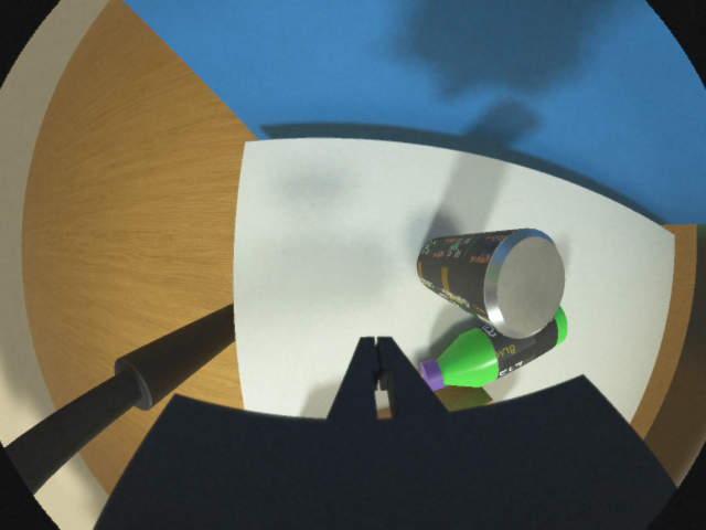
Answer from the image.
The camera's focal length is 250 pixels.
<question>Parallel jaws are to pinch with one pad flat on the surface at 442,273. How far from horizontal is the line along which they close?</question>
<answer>0°</answer>
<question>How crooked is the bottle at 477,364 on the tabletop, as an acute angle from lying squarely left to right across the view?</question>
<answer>17°</answer>
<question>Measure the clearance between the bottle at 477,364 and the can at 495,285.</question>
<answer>3.8 cm</answer>
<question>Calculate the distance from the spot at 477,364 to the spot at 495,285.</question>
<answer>12.3 cm</answer>
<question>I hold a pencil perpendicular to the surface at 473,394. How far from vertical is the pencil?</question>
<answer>90°</answer>
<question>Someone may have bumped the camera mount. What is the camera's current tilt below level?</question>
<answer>86°</answer>
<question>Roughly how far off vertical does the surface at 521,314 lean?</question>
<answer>90°</answer>
